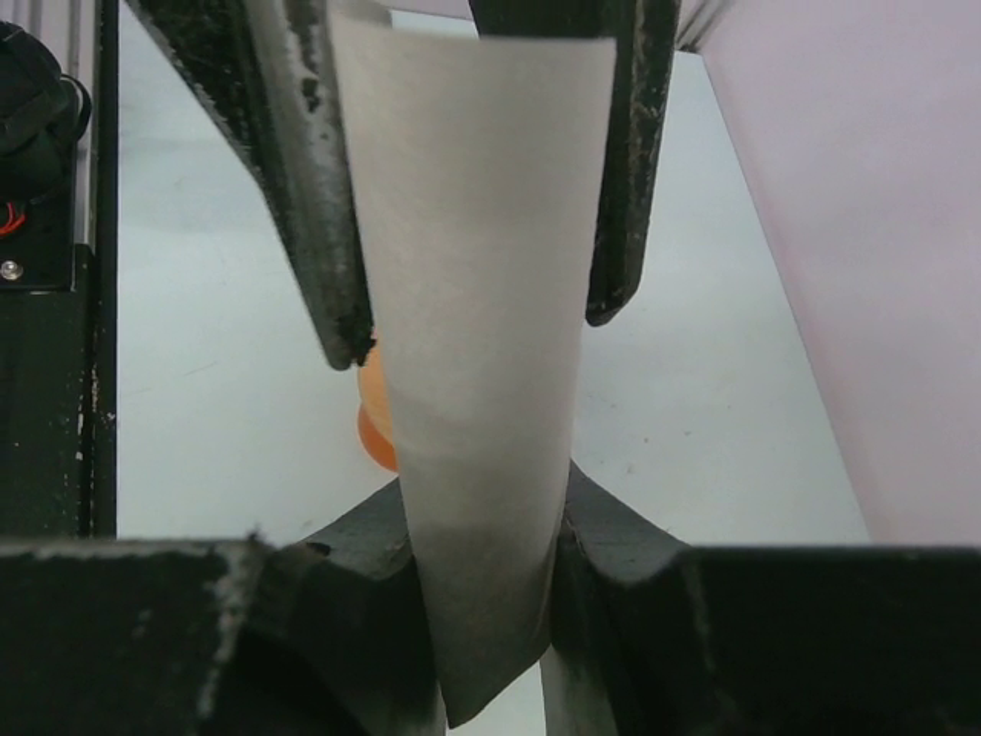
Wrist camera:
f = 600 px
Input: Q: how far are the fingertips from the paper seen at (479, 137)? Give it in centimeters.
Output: 10.4 centimetres
